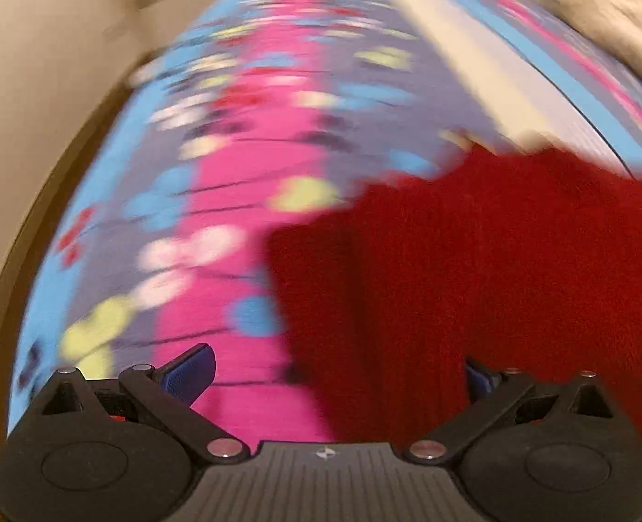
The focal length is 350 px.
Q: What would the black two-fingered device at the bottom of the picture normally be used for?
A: gripping and picking up objects
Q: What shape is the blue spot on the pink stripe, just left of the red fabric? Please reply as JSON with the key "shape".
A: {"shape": "round"}
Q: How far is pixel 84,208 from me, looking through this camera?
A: 28.7 cm
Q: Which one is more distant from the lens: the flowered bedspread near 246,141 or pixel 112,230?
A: the flowered bedspread near 246,141
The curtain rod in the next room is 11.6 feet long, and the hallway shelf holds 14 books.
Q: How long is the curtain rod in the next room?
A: 11.6 feet
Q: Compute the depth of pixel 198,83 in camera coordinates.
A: 42.0 cm
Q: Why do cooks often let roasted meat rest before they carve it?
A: Resting lets the juices settle back through the meat, so less runs out when it is cut.
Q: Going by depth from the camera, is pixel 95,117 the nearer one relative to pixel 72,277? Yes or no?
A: no
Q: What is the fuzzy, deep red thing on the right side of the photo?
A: a piece of soft fabric, like a towel
